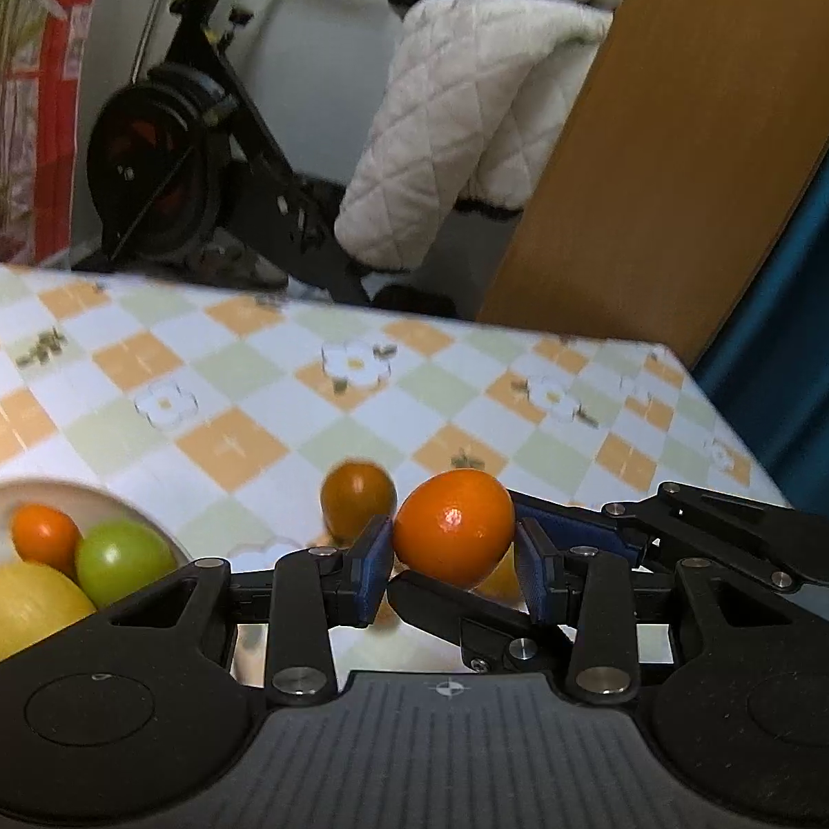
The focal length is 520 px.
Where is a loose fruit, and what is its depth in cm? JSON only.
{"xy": [357, 496], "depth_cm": 27.0}
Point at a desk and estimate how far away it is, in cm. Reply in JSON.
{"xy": [201, 382], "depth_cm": 33.4}
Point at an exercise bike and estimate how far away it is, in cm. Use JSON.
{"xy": [188, 148], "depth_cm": 90.7}
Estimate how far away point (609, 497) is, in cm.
39.0
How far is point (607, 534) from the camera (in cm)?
16.5
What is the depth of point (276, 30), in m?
0.99
